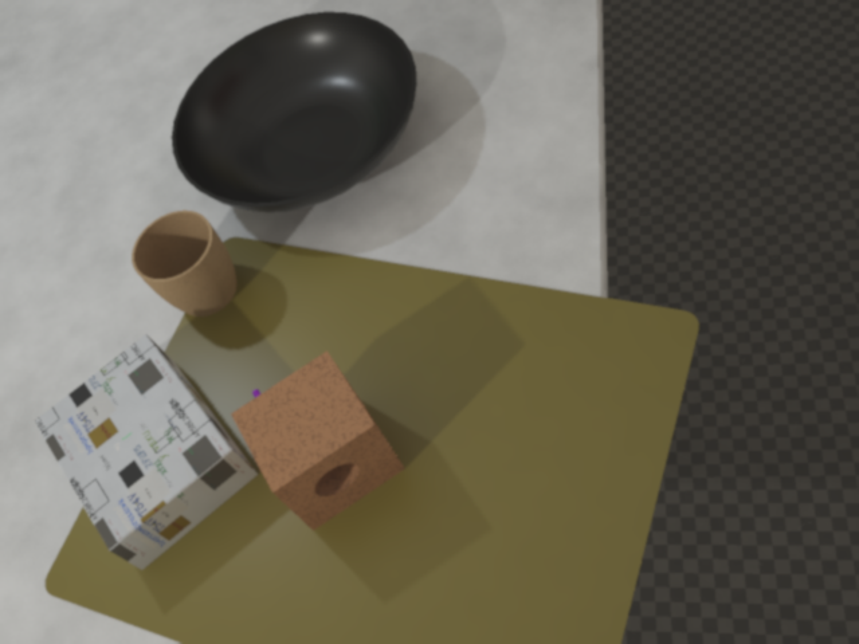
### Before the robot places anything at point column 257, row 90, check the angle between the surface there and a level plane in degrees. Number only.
38

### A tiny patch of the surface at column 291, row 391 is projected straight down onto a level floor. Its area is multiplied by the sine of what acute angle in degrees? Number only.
90

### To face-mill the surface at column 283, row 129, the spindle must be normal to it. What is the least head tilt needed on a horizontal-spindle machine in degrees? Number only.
90

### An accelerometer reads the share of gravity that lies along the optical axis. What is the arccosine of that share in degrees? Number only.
34

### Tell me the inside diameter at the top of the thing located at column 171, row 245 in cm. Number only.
5

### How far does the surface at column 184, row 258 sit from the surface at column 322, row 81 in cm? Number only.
18

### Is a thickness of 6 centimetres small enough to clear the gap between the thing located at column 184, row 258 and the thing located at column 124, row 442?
No.

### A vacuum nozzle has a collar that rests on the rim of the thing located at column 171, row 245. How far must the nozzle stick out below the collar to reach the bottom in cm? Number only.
5

